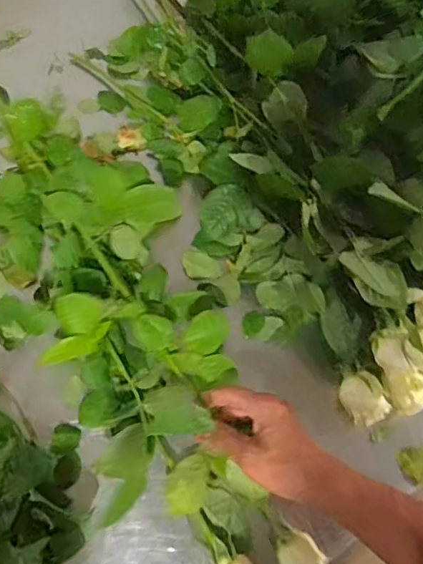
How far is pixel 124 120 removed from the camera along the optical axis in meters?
0.68

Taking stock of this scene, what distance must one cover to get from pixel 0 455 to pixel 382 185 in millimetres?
436

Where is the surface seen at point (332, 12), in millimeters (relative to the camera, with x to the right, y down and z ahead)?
(144, -320, 624)

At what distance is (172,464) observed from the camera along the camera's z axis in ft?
1.77

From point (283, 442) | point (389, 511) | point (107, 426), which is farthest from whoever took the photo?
point (107, 426)

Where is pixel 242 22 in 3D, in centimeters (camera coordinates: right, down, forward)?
(3.9, -32.4, 65.7)

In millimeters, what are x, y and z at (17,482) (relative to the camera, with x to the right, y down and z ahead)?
(-163, 166, 490)

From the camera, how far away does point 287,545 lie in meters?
0.52

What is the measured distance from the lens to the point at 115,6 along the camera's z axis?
2.451 ft

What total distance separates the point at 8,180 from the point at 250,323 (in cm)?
30.3

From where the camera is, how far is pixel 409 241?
0.56 metres

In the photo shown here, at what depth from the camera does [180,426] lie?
0.50 m

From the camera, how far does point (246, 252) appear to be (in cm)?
61.4

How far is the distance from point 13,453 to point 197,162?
36.0cm

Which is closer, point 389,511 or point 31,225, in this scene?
point 389,511

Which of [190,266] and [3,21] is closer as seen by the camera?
[190,266]

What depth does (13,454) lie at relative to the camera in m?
0.50

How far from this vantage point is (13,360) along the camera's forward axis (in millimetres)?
583

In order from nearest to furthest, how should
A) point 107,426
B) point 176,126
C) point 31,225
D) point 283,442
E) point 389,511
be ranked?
point 389,511
point 283,442
point 107,426
point 31,225
point 176,126

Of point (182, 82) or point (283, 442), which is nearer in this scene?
point (283, 442)

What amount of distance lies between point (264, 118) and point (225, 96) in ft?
0.19

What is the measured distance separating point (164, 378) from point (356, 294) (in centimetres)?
21.0

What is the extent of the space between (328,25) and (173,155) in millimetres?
244
